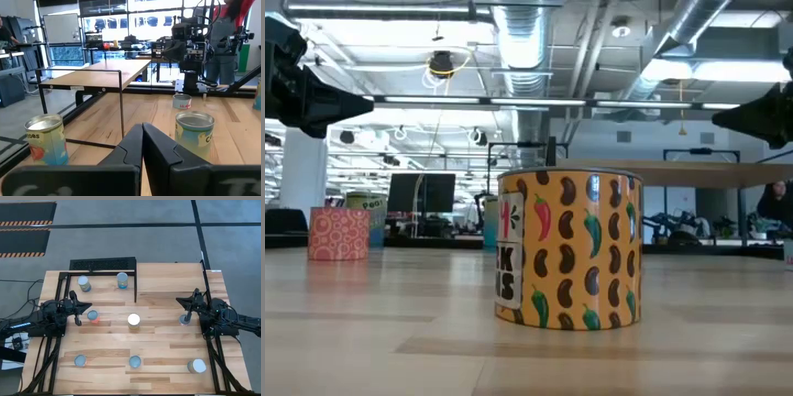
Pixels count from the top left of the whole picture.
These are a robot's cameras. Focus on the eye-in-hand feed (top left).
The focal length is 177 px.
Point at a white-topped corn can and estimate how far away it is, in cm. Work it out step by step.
Position in the image: (193, 133)
Endpoints: (175, 131), (212, 136)
Apparent size = sqrt((212 - 175)**2 + (136 - 131)**2) = 37 px
True size ~ 6.3 cm
Depth = focal length * true size / apparent size = 177 * 6.3 / 37 = 30.1 cm
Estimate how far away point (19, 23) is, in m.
3.77
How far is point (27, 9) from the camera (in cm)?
412.0
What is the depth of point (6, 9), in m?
3.88
